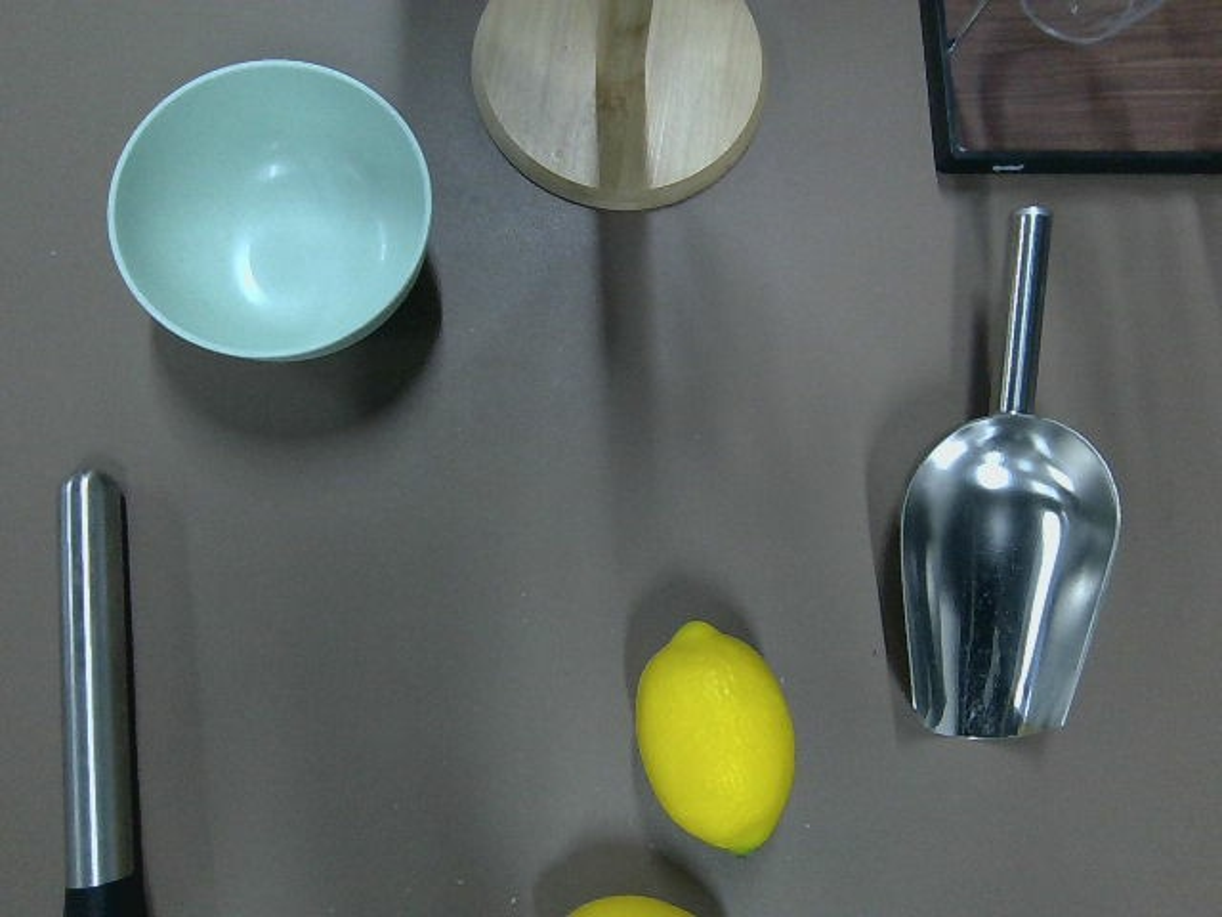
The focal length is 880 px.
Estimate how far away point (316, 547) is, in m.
0.41
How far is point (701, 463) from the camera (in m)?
0.42
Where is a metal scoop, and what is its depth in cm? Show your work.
Pixel: (1012, 507)
Endpoints: (931, 454), (1117, 506)
Span in pixels = sqrt((1117 - 931)**2 + (506 - 454)**2) = 193 px
Actual span ~ 8.5 cm
Distance from the camera = focal length * actual span / span in pixels = 880 * 8.5 / 193 = 38.8 cm
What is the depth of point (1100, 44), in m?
0.47
